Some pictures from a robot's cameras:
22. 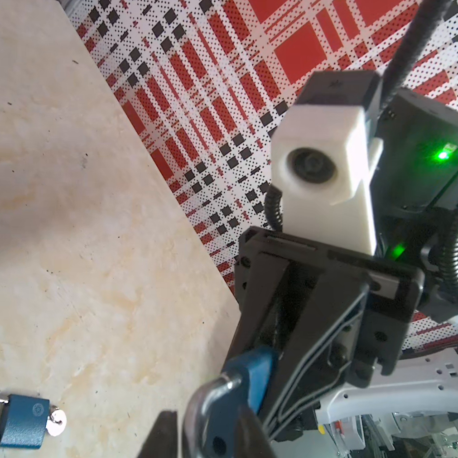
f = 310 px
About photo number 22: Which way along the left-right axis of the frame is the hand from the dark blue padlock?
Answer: right
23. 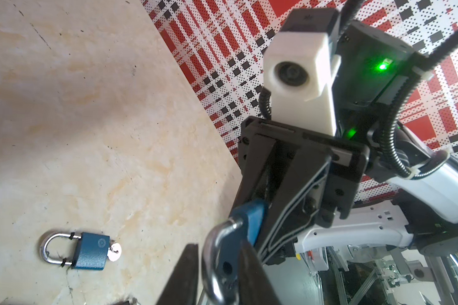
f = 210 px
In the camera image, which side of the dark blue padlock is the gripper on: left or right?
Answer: right
